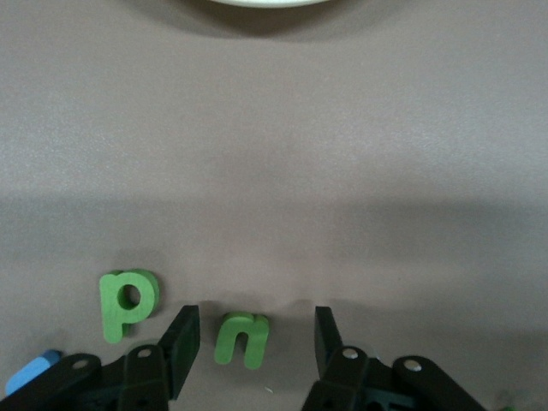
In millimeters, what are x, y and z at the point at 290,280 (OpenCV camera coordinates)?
(7, 35, 165)

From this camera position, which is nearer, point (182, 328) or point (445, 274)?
point (182, 328)

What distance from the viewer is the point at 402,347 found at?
17.1 cm

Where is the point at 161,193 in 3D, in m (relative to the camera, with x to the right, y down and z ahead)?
(-0.055, -0.007, 0.157)

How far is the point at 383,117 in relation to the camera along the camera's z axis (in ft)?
0.54

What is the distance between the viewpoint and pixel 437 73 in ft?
0.55

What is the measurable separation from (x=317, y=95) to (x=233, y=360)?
137 millimetres

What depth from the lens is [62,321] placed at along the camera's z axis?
156 millimetres

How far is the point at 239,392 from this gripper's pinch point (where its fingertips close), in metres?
0.03

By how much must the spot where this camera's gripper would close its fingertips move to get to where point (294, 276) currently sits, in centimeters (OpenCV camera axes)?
(1.9, -2.9, 0.0)

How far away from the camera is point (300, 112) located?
0.528ft

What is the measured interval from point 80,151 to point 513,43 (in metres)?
0.22

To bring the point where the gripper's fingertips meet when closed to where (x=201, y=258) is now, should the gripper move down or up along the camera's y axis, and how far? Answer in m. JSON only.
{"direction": "up", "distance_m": 0.039}

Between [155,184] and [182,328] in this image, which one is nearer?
[182,328]

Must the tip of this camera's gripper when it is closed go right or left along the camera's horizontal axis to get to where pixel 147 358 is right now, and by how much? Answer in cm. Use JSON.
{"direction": "left", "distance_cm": 3.3}

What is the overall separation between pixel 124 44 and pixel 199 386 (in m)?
0.17

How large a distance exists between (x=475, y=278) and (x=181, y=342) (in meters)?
0.15

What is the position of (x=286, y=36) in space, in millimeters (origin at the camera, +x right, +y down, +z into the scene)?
(5, -83, 158)

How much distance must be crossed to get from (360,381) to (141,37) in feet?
0.55

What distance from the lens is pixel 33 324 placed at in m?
0.15

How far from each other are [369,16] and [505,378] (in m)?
0.20

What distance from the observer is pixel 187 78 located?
0.511 feet

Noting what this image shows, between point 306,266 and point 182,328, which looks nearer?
point 182,328

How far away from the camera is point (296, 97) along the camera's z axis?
6.32 inches

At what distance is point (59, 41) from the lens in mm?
150
